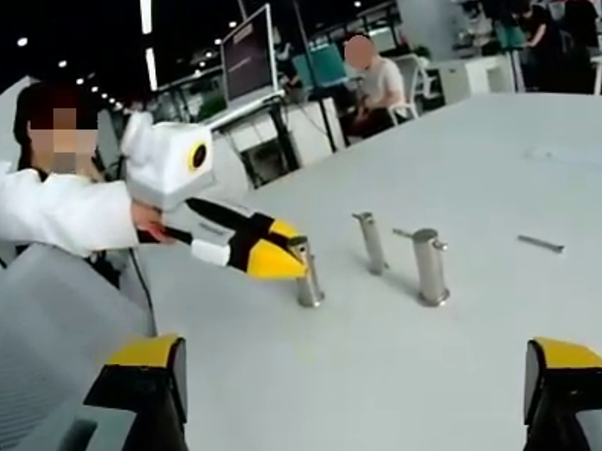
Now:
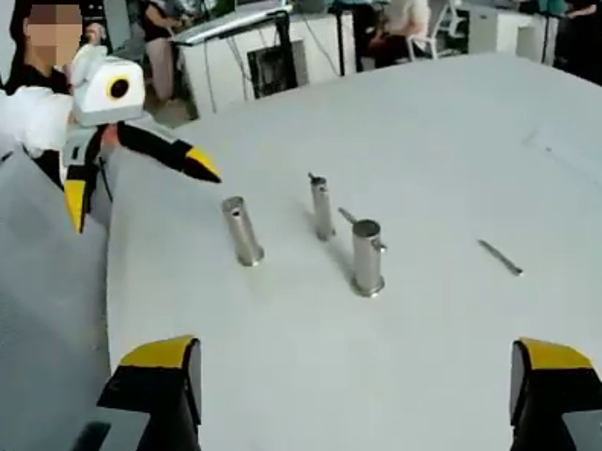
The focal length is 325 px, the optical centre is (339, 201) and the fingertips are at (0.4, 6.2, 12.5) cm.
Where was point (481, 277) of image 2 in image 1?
[529, 264]
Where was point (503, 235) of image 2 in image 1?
[536, 225]
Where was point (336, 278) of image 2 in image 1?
[400, 297]
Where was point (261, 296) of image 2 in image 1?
[333, 329]
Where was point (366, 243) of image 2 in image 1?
[428, 246]
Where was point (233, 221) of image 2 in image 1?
[299, 257]
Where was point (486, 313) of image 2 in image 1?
[542, 293]
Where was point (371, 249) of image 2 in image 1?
[433, 252]
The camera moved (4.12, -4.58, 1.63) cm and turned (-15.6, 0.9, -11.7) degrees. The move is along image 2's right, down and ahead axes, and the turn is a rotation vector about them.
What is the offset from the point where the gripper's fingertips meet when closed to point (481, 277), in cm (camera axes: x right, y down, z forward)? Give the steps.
Same point in image 1: (529, 264)
Lens distortion: too large to triangulate
Depth: about 24.8 cm
Right of the camera: about 11.9 cm
Down from the camera: about 6.3 cm
From the fingertips = (right, down, depth) - fingertips = (11.9, 6.3, 24.8) - (0.4, 6.2, 12.5) = (11.5, 0.1, 12.3) cm
Between the fingers? no
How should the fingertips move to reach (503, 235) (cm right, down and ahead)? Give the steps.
Same point in image 1: (536, 225)
Lens distortion: too large to triangulate
Depth: about 28.4 cm
Right of the camera: about 15.9 cm
Down from the camera: about 3.3 cm
From the fingertips = (right, down, depth) - fingertips = (15.9, 3.3, 28.4) - (0.4, 6.2, 12.5) = (15.5, -2.9, 15.9) cm
Between the fingers? no
